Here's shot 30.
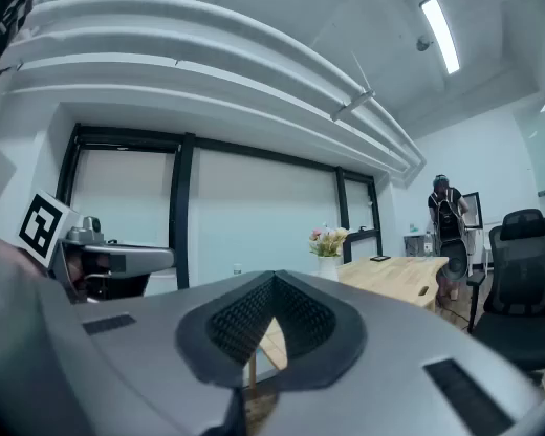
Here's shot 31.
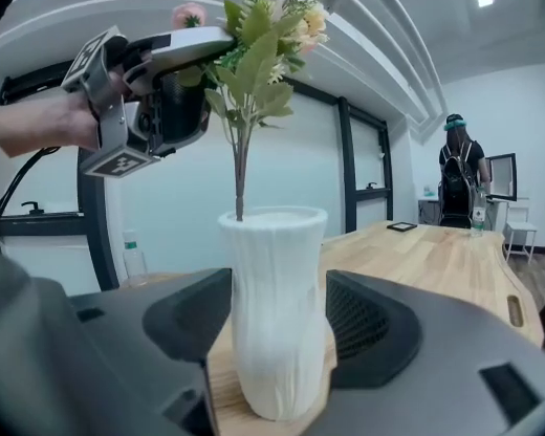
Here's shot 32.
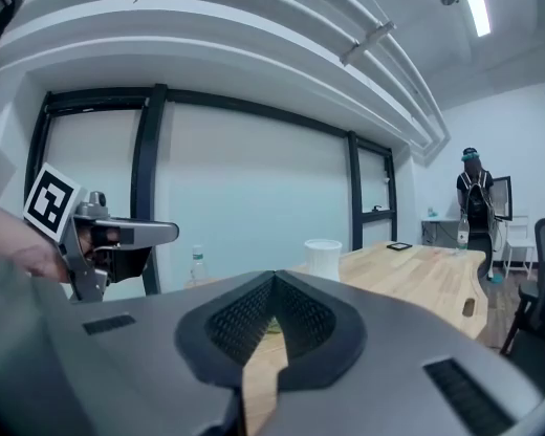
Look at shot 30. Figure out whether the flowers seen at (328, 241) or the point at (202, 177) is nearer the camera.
the flowers seen at (328, 241)

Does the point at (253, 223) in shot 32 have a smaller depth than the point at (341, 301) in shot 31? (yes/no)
no

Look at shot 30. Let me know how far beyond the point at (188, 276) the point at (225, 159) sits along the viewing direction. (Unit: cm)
28.1 cm

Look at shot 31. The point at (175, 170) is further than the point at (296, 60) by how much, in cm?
62.1 cm

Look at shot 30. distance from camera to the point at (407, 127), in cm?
236.2 cm

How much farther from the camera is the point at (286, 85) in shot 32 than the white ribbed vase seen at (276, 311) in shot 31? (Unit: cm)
67.1 cm

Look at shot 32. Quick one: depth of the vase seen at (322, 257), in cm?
30.0 cm

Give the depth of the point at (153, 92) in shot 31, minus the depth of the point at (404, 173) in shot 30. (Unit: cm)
-247.8 cm

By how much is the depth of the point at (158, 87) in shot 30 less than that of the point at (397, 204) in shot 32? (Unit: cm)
114.7 cm

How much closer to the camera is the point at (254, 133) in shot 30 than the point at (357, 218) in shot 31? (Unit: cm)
39.9 cm

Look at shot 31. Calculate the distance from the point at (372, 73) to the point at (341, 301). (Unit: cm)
181.9 cm

